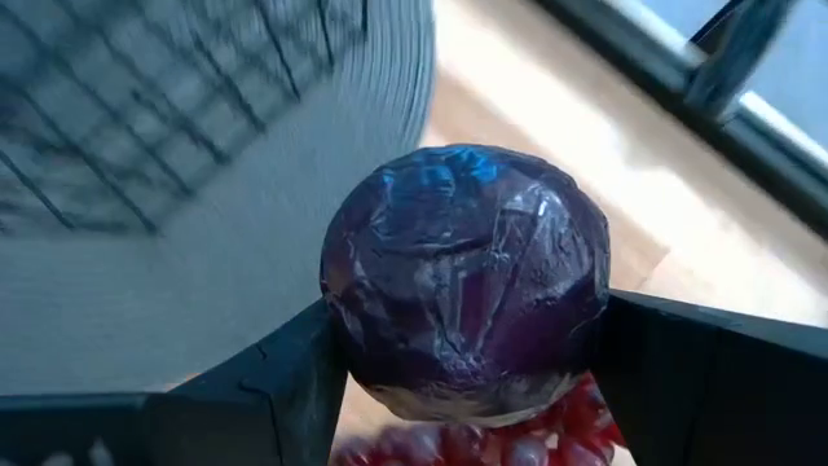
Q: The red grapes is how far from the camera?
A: about 16.7 cm
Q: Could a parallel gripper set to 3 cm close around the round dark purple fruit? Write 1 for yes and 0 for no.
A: 0
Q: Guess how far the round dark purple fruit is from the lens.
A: about 7.6 cm
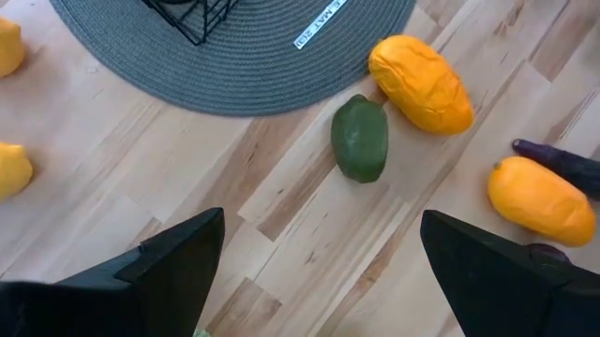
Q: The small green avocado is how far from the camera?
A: about 25.4 cm
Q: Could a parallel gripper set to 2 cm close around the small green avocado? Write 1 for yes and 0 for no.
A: 0
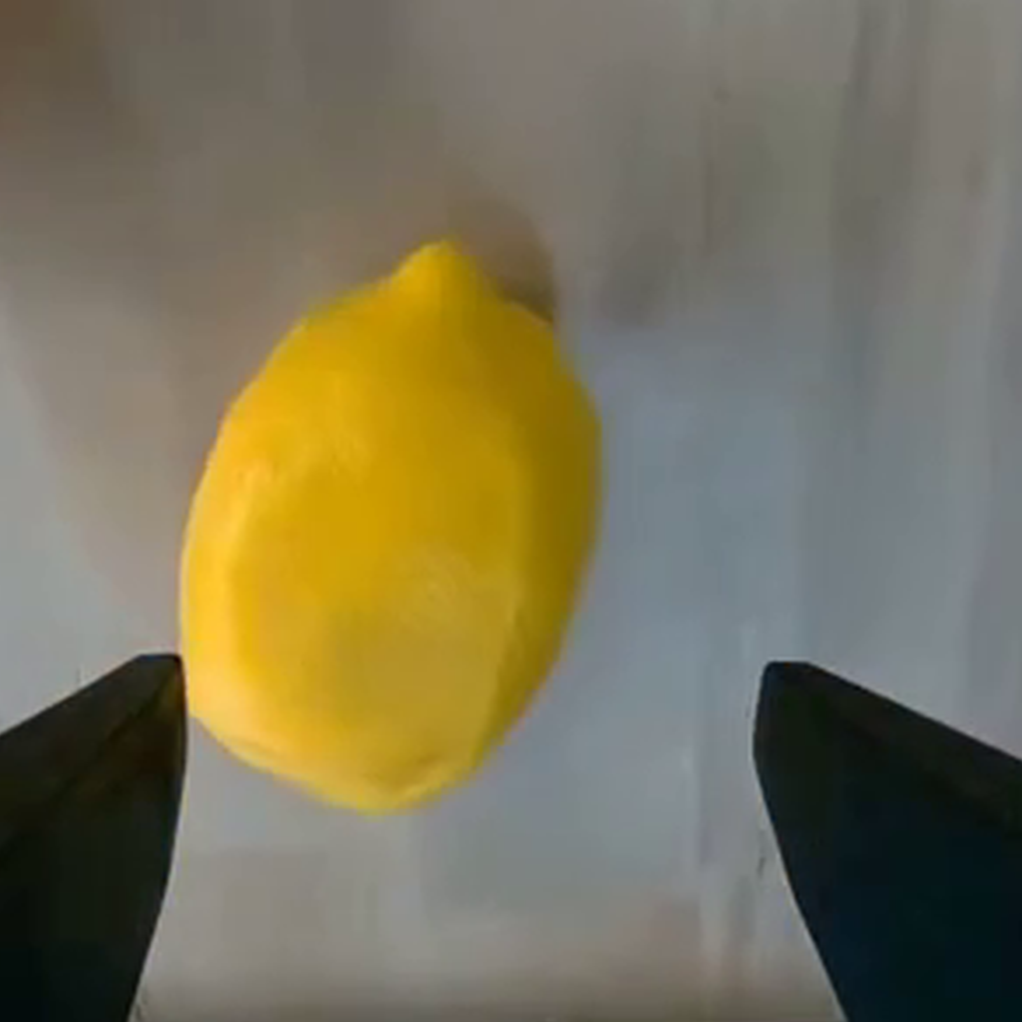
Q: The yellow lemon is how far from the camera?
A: about 11.2 cm
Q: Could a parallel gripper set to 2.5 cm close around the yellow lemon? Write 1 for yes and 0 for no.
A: 0
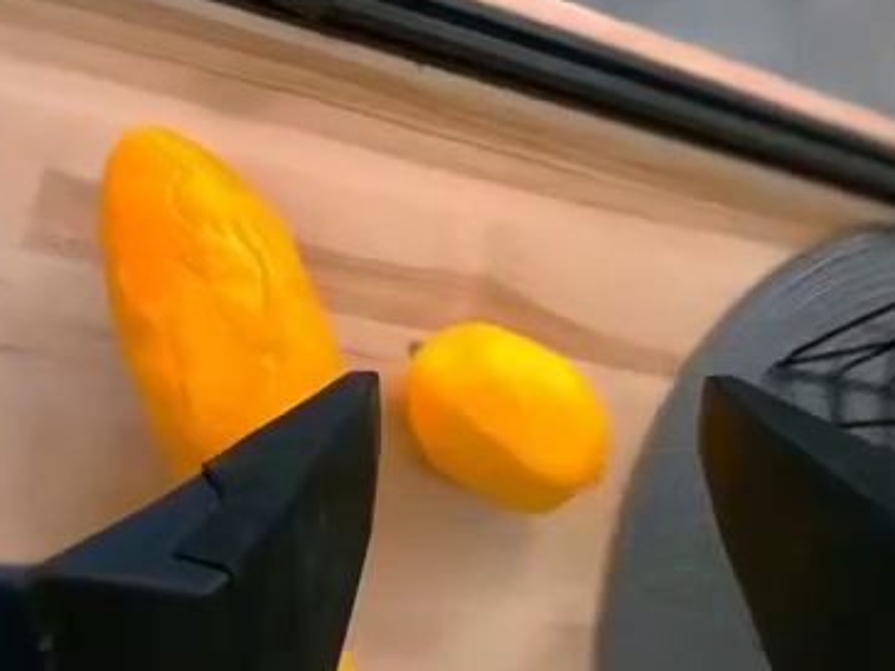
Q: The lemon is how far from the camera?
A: about 22.5 cm
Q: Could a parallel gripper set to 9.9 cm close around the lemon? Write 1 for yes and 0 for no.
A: 1
